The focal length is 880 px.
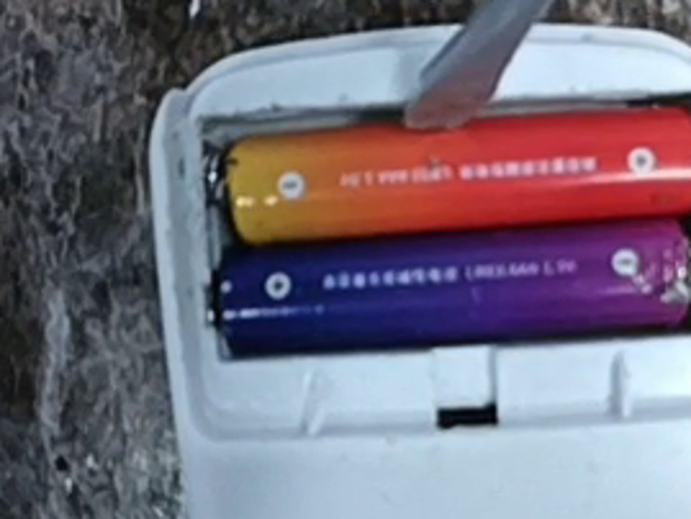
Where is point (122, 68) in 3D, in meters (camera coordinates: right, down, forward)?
(-0.024, -0.020, 0.091)

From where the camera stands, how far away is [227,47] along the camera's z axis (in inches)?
3.51

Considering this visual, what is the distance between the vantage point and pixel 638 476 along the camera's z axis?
73mm

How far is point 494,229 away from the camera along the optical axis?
0.256 ft

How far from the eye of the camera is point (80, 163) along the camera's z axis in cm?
9.3

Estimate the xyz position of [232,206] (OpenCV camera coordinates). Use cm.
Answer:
(-1.0, -0.5, 7.9)

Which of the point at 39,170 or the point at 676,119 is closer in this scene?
the point at 676,119

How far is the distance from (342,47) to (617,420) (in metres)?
0.041

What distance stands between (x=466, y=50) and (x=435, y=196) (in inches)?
0.54

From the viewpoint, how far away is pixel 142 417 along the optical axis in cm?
9.6

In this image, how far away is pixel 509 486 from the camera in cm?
7.4

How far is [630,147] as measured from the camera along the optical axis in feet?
0.242

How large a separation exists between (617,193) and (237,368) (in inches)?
1.46

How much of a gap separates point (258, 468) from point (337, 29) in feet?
0.143

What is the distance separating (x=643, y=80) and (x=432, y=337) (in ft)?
0.098

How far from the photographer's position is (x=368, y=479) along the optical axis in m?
0.076

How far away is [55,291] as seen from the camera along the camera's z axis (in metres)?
0.095

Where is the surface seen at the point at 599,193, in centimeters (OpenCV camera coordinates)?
(2.2, -0.6, 7.5)
